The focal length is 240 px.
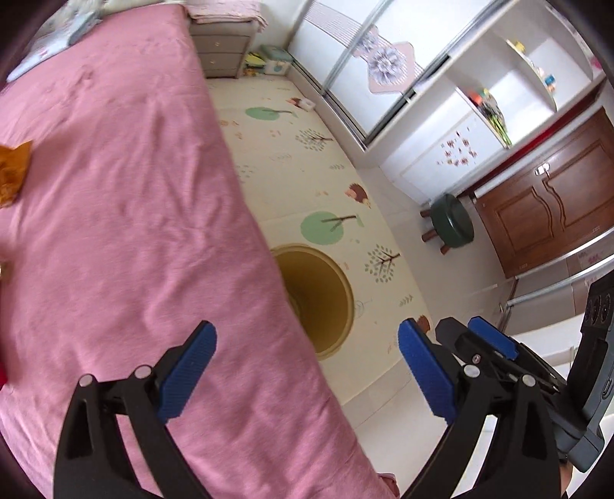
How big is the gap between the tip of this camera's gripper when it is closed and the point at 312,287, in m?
0.617

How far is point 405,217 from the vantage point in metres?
1.323

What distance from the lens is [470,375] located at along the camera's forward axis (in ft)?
0.206

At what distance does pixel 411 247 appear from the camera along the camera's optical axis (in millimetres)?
1251

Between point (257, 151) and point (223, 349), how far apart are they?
1.006 meters

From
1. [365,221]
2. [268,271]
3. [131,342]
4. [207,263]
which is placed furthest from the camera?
[365,221]

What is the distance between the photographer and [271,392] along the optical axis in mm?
233

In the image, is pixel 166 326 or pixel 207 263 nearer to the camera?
pixel 166 326

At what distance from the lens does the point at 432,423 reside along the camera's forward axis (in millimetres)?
916

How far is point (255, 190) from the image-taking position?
36.92 inches

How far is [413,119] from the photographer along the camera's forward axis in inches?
38.11

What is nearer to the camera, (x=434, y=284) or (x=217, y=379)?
(x=217, y=379)

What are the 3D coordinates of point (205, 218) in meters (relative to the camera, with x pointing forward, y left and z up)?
(0.275, 0.128, 0.050)

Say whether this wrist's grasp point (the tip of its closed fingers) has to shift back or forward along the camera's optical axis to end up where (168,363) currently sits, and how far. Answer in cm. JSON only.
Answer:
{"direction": "back", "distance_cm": 5.7}

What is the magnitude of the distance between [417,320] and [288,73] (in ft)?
6.233

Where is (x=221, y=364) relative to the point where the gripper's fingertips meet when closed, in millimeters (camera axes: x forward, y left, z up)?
(90, 91, -77)

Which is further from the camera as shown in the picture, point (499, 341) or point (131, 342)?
point (131, 342)

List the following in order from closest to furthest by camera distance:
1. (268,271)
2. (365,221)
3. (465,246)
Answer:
(268,271) < (365,221) < (465,246)

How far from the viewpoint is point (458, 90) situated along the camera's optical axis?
759mm

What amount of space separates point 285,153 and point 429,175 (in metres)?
0.848

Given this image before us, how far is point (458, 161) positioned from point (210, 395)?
56.52 inches

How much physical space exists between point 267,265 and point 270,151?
926 mm

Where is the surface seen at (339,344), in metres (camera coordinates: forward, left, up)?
(0.557, -0.079, -0.214)

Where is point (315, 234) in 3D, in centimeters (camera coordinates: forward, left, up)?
(98.5, -3.3, 10.0)

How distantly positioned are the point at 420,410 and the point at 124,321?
1269 millimetres

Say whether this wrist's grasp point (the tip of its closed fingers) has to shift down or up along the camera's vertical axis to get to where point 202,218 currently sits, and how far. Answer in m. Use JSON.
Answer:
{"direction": "up", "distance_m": 0.085}

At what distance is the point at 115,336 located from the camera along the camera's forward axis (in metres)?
0.178
